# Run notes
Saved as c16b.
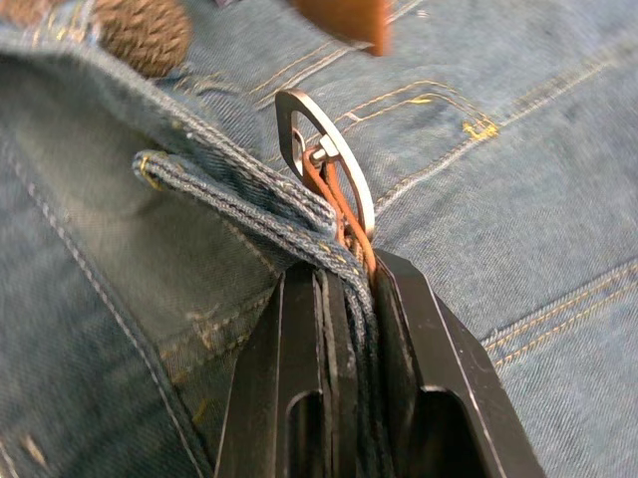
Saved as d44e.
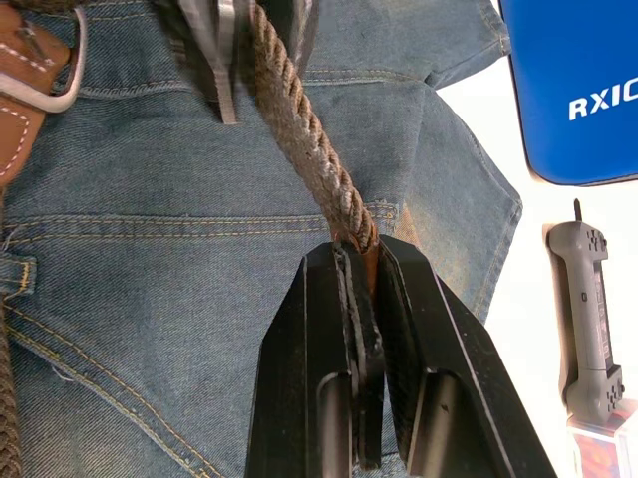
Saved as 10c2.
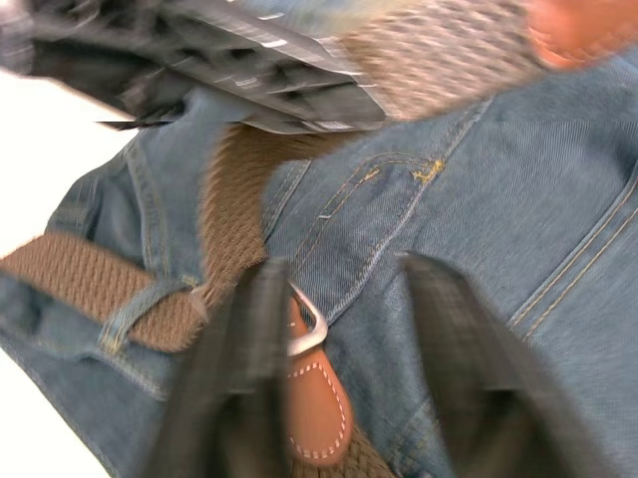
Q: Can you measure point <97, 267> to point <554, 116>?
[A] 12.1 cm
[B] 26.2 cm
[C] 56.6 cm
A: [B]
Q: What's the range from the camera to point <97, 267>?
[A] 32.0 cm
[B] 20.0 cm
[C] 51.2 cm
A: [B]
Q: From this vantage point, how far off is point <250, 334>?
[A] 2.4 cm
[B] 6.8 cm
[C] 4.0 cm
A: [B]
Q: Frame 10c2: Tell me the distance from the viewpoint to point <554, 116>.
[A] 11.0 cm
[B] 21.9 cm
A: [B]
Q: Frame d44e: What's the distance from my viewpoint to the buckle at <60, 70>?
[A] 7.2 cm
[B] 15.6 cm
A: [B]
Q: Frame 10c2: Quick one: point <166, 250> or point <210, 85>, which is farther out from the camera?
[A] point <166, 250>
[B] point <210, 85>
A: [A]
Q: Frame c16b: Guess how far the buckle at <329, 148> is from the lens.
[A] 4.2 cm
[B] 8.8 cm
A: [B]
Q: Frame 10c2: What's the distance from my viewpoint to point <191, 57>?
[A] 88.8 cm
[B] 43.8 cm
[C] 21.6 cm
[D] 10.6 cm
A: [D]
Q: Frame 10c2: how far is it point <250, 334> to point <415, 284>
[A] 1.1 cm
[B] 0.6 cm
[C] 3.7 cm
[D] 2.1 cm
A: [C]
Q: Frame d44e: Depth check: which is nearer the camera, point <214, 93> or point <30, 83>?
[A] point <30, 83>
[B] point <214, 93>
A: [B]
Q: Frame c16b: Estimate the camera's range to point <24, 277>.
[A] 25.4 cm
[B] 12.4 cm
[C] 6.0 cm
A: [B]
